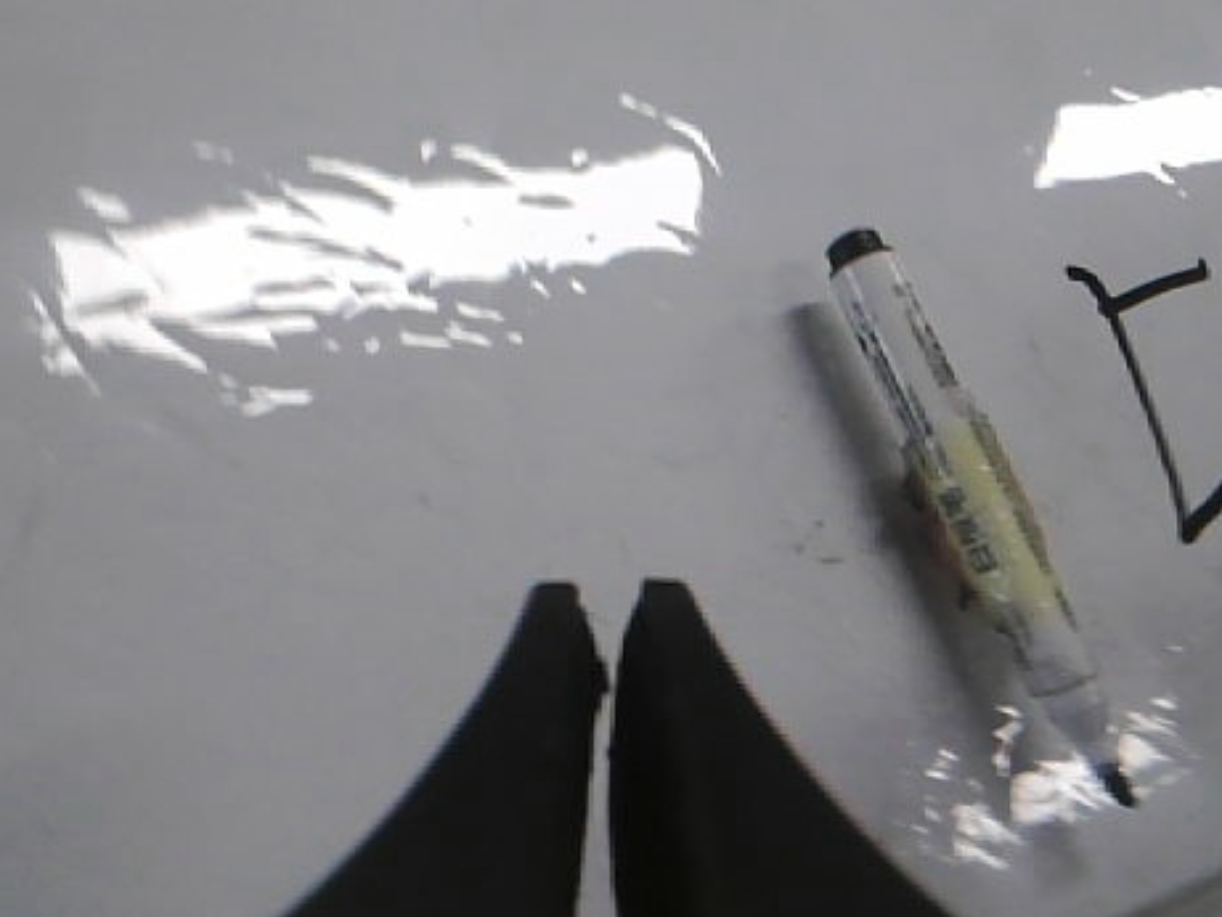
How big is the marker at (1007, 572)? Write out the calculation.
True size ≈ 13.7 cm
Endpoints: (845, 234), (1116, 800)
Size in pixels = sqrt((1116 - 845)^2 + (800 - 234)^2) = 628 px
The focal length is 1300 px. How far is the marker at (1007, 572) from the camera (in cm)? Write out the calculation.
Distance from the camera = focal length * true size / size in pixels = 1300 * 13.7 / 628 = 28.4 cm
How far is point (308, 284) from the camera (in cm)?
27.1
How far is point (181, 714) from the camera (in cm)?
22.9
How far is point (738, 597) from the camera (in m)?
0.28
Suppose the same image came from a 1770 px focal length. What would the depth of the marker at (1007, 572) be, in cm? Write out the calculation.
Distance from the camera = focal length * true size / size in pixels = 1770 * 13.7 / 628 = 38.6 cm
